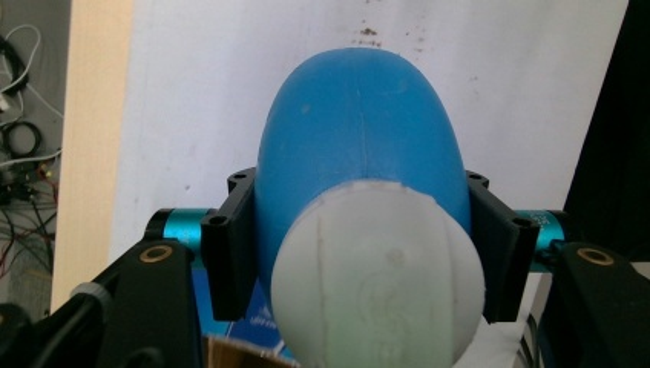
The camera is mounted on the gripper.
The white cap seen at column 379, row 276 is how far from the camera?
~5.8 centimetres
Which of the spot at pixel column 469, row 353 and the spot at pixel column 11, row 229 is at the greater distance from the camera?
the spot at pixel column 11, row 229
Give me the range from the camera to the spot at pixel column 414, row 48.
~34.6 centimetres
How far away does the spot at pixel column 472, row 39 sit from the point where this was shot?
~33.9 centimetres
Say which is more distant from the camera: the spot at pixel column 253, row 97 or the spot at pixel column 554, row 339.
the spot at pixel column 253, row 97
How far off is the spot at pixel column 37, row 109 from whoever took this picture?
~115.1 centimetres
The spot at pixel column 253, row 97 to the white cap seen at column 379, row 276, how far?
~34.6 centimetres
